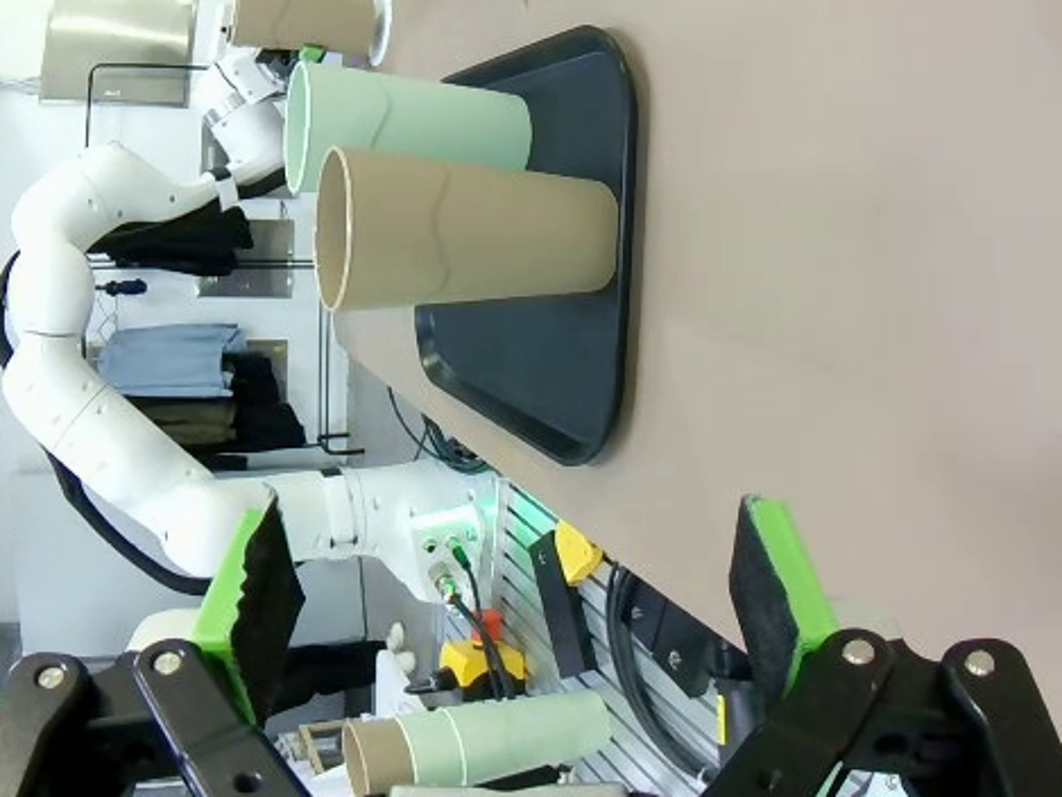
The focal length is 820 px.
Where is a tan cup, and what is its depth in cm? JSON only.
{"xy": [413, 232], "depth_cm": 39.2}
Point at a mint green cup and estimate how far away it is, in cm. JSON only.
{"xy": [343, 107], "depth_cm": 48.7}
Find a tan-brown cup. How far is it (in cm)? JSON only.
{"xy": [277, 12], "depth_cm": 85.0}
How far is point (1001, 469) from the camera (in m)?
0.237
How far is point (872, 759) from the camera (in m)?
0.086
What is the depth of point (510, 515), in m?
0.927
